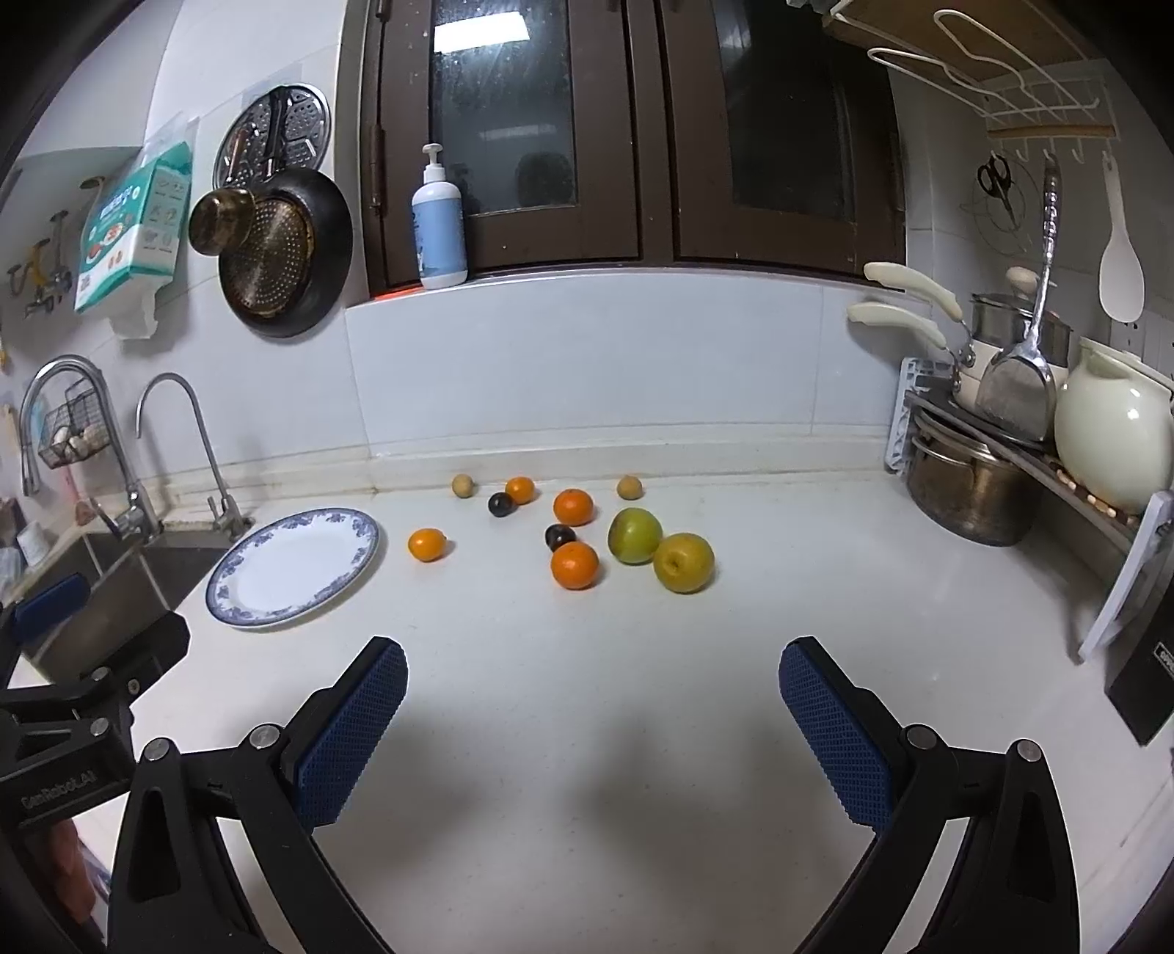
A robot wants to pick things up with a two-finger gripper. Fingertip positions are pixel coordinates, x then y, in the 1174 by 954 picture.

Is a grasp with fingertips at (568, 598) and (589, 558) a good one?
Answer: Yes

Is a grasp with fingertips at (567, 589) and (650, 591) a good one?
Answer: No

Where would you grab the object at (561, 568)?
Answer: [[536, 574], [615, 580]]

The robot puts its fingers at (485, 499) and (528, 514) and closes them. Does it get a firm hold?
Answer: Yes

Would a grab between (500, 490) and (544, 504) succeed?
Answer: Yes

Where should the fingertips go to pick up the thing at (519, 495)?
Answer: [[478, 516], [542, 489]]

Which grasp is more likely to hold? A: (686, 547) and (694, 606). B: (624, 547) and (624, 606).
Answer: A

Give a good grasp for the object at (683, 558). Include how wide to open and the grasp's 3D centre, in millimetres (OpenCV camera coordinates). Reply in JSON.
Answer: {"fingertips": [[636, 568], [729, 578]], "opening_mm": 78, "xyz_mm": [73, 57, 365]}

